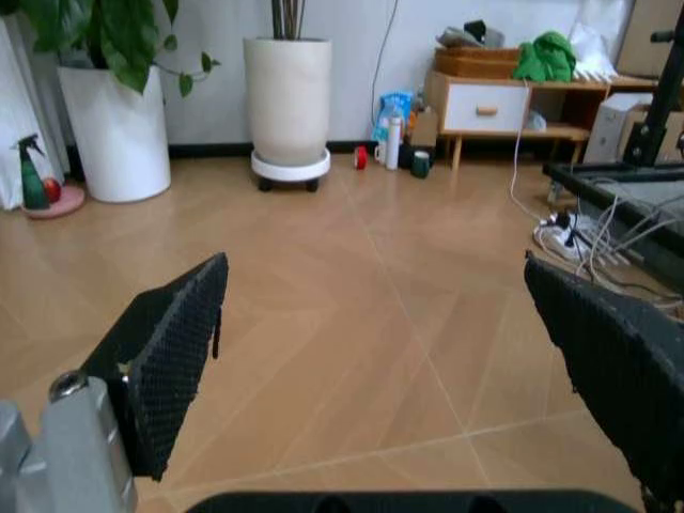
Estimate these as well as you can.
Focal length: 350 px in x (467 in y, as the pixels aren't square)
> What depth would a depth sensor at the camera report for the surface at (627, 241) in m? No need to be exact. Just the number.
1.3
> Figure out the depth difference between the surface at (217, 103) and the closer surface at (622, 192)
In m, please. No need to be exact. Just the number.
0.5
> From where this photo was taken, how far away is the surface at (100, 299) in m? No need to be exact. Just the number.
1.0
> Which lies at the greater depth: the surface at (518, 205) or the surface at (338, 238)?
surface at (518, 205)
> Please give distance of the surface at (622, 192) from the surface at (73, 40). In m, please. No need to be exact. Just the number.
2.1
> is the camera less than 1.8 m away from the surface at (73, 40)
Yes or no?
yes
